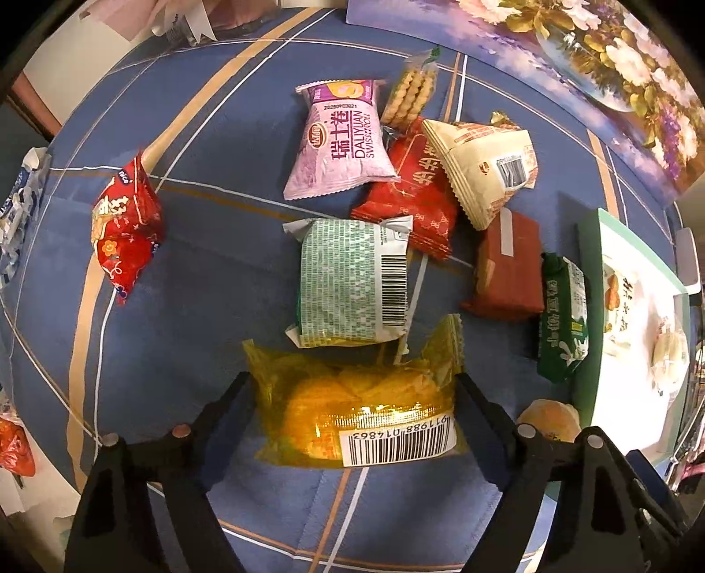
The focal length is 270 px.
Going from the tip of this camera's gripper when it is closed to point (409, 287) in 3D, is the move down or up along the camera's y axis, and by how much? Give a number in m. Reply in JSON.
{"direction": "up", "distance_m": 0.043}

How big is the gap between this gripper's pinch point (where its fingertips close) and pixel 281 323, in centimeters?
4.7

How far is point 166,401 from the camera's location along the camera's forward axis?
0.13 metres

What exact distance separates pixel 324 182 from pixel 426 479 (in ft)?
0.61

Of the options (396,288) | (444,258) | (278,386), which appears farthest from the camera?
(444,258)

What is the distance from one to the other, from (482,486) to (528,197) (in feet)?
0.71

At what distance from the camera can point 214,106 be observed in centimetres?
17.3

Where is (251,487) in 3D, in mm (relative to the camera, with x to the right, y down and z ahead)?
(-60, 111, 127)

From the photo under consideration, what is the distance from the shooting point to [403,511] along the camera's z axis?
129 millimetres

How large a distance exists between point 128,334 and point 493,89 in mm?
404

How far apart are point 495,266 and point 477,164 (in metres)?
0.06

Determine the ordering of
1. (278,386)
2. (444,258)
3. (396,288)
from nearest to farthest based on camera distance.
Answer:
(278,386) < (396,288) < (444,258)

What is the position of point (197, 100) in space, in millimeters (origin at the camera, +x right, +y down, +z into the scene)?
(-150, -196, 175)

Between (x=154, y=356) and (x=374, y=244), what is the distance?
0.492ft

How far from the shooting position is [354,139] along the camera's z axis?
13.0 cm

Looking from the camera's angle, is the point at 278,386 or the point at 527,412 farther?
the point at 527,412

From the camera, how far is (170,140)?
0.17 metres

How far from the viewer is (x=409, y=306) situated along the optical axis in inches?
5.93

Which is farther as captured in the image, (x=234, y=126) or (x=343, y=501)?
(x=234, y=126)

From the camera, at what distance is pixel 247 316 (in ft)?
0.48

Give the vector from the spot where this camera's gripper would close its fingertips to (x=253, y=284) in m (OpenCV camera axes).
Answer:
(-0.056, -0.045, 0.018)

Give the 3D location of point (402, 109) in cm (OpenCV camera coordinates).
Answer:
(3.1, -11.8, 13.3)

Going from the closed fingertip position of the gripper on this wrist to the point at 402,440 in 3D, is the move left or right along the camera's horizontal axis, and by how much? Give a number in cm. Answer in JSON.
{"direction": "right", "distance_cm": 2.0}

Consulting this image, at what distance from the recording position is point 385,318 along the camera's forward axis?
0.12 meters

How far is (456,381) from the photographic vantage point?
0.10 m

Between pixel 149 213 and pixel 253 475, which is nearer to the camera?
pixel 149 213

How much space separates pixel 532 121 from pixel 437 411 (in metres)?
0.30
